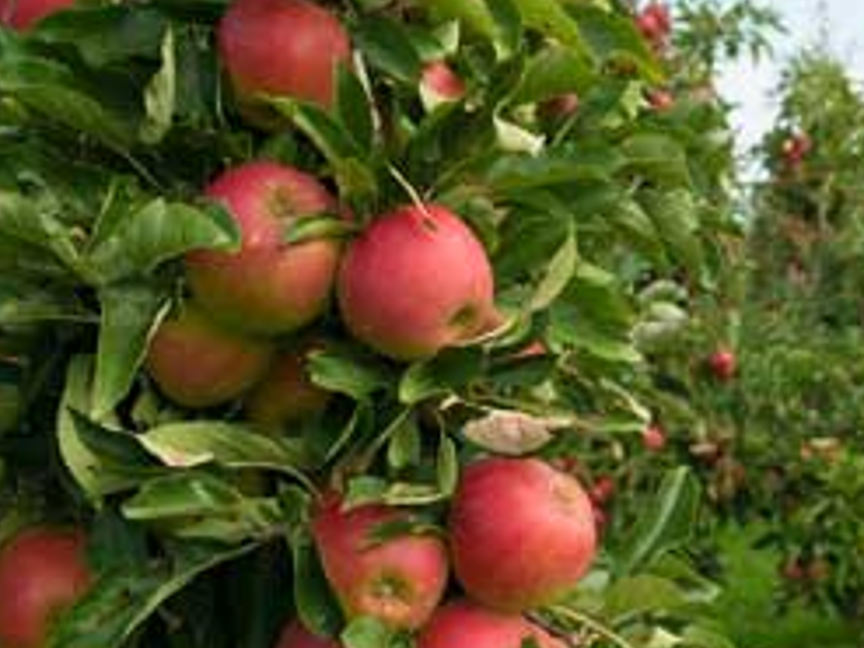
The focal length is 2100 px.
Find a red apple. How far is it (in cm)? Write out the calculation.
Pixel: (267, 253)
Edges: (253, 334), (281, 166)
Size in the image = sqrt((281 - 253)^2 + (334 - 166)^2) = 170 px
Physical size: about 7.6 cm
Depth = focal length * physical size / size in the image = 2100 * 7.6 / 170 = 93.9 cm
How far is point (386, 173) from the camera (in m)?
0.96
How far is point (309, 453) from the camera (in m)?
0.97
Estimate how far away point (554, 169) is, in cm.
97.3
